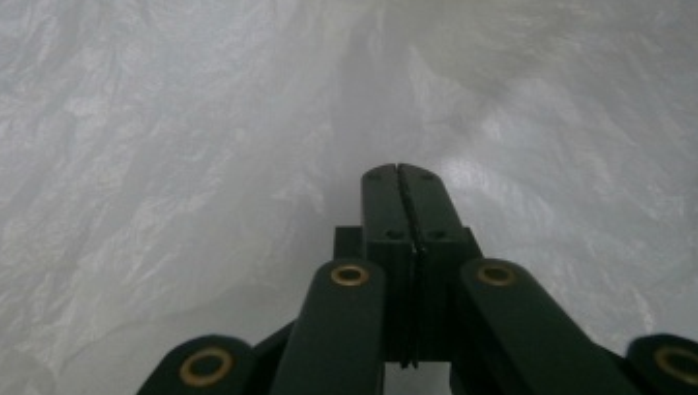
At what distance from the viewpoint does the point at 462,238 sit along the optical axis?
0.08 meters

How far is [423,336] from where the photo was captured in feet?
0.27

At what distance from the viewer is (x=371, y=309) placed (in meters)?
0.07

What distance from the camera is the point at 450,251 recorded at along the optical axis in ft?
0.27

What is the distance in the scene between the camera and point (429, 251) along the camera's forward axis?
81 millimetres

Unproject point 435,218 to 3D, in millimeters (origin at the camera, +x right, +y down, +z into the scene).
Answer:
(17, 4, 88)

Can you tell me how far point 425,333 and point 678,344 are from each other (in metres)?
0.04

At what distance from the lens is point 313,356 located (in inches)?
2.29

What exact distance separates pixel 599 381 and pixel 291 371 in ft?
0.12

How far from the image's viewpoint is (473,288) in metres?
0.07

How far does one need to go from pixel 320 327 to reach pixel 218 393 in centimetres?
1.5

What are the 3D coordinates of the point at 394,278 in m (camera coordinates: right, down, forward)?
(0.008, 0.015, 0.083)

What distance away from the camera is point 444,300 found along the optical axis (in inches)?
3.22

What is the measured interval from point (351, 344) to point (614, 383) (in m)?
0.03
